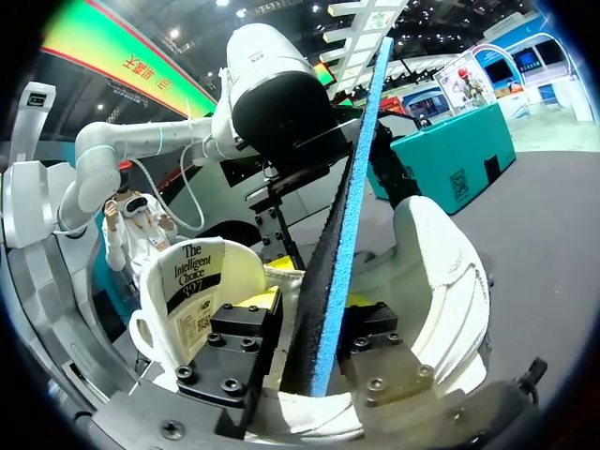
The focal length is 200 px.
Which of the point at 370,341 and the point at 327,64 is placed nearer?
the point at 370,341

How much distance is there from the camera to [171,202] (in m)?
2.430

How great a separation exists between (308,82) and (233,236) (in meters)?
2.676

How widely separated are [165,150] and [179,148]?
5.8 cm

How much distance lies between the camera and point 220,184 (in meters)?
2.493

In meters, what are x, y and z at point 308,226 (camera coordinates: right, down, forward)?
(0.017, 0.037, 0.725)

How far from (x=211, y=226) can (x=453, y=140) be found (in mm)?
2754

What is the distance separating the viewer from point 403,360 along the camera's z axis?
0.052m

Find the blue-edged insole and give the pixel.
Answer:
[342, 235]

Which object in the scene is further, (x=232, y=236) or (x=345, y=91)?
(x=345, y=91)

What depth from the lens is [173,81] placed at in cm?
384.8

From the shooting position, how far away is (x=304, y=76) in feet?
0.315

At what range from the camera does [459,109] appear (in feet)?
15.008

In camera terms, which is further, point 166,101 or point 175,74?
point 166,101

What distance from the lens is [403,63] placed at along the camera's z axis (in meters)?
5.499

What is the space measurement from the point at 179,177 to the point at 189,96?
4064 mm

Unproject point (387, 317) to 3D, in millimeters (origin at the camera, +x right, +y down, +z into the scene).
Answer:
(37, 45, 74)

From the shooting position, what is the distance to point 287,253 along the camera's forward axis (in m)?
0.151
